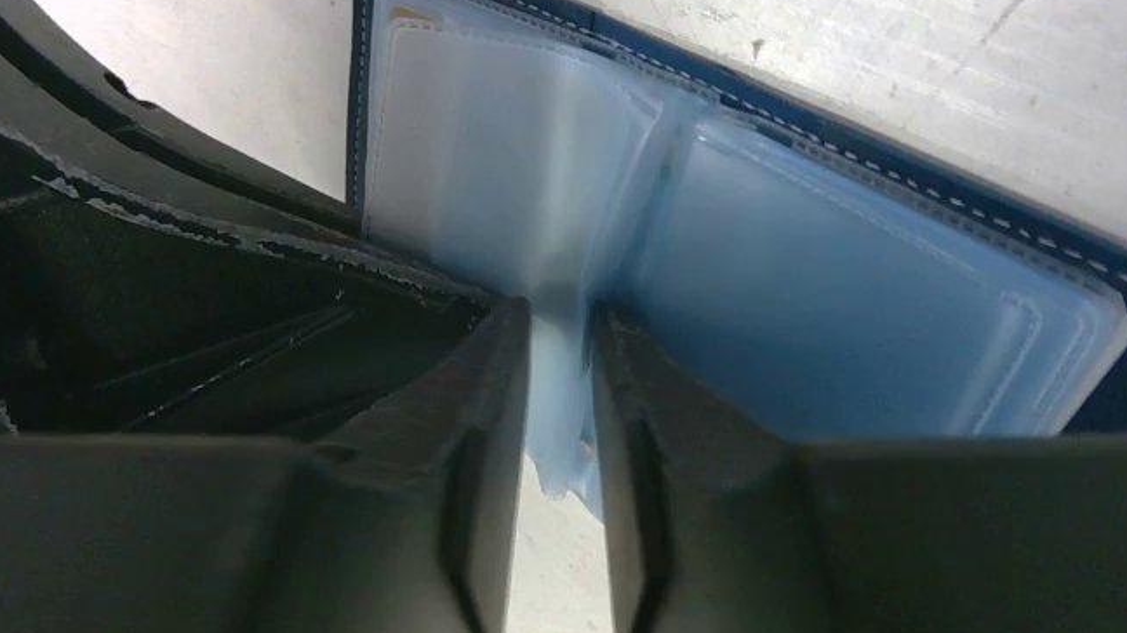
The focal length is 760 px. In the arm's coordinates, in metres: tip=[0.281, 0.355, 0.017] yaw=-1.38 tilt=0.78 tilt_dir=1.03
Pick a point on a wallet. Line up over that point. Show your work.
Wallet: pixel (578, 164)
Where the gripper would land: (559, 315)
Offset right in the picture: about 0.008 m
Offset up in the picture: about 0.034 m
Picture right, in the arm's axes = (cos(yaw), sin(yaw)) = (cos(-1.38), sin(-1.38)) = (0.190, -0.982)
Picture up, in the arm's axes = (-sin(yaw), cos(yaw)) = (0.982, 0.190)
Move = offset right * picture right + offset up * picture up = 0.008 * (0.190, -0.982) + 0.034 * (0.982, 0.190) = (0.035, -0.001) m
New position = tip + move = (0.281, 0.355) + (0.035, -0.001) = (0.316, 0.354) m
Distance to move = sqrt(0.035^2 + (-0.001)^2) = 0.035 m
Lined up already (within 0.02 m)? 0.035 >= 0.02, so no
